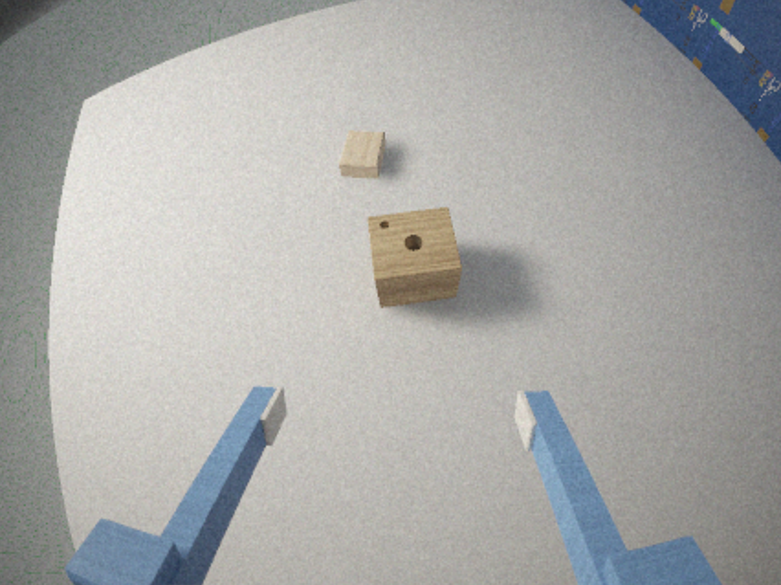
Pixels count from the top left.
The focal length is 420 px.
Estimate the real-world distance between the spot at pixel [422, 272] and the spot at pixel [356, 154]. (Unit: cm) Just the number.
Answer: 15.6
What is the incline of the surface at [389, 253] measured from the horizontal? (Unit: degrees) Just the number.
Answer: 0
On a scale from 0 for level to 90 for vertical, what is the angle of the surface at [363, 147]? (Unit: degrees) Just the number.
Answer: 0
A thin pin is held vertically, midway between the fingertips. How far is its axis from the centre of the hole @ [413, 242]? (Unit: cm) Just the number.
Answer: 13.7
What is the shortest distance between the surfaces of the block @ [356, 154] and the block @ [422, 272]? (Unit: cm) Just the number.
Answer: 7.7
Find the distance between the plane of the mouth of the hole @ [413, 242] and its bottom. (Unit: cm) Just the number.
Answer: 1.6
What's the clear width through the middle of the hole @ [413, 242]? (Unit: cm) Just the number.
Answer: 1.4
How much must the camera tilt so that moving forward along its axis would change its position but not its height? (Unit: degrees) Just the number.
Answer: 67
